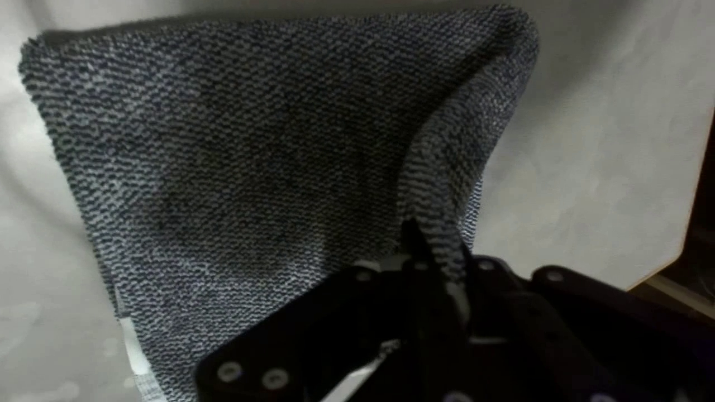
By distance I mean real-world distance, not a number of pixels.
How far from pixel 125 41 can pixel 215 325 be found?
14.3 centimetres

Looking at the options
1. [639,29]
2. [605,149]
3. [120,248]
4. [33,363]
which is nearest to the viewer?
[120,248]

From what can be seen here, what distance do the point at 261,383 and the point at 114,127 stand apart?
5.35 inches

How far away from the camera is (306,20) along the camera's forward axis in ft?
0.63

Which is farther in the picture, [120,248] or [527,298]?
[120,248]

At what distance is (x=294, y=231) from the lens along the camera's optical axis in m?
0.22

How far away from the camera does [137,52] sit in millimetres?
164

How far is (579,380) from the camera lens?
74mm

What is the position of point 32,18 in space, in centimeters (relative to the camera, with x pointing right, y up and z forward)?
(-13.0, 7.4, 16.3)

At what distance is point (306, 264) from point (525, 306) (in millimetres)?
150

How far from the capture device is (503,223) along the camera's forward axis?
1.130ft

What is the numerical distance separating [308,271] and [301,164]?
0.206 feet

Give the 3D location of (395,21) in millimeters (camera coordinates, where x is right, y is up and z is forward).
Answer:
(18, 92, 207)

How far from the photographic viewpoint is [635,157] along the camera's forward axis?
0.38m

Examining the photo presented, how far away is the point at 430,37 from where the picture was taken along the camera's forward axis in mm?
215

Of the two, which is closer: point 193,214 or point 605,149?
point 193,214

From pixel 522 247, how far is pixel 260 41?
288mm

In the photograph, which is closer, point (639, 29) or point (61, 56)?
point (61, 56)

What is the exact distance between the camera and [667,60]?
0.34 m

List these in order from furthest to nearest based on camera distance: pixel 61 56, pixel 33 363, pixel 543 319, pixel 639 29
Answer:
pixel 639 29
pixel 33 363
pixel 61 56
pixel 543 319

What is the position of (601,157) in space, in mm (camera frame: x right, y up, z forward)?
(213, 40, 361)

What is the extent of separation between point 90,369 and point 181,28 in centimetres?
19.3

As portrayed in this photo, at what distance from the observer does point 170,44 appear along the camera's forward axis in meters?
0.17
